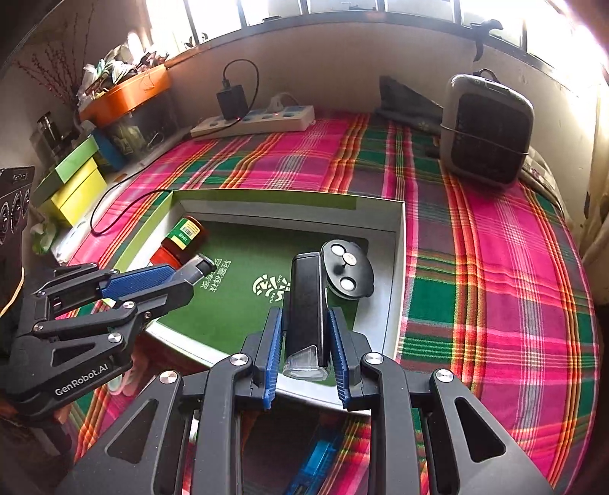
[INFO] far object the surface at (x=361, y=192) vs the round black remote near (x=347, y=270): The surface at (x=361, y=192)
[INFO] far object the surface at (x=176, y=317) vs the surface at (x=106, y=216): The surface at (x=106, y=216)
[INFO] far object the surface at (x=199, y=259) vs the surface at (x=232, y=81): The surface at (x=232, y=81)
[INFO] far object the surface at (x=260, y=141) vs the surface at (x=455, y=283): The surface at (x=260, y=141)
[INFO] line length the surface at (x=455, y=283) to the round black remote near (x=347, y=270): 9.2 cm
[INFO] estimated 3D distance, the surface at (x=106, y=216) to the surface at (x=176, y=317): 31.6 cm
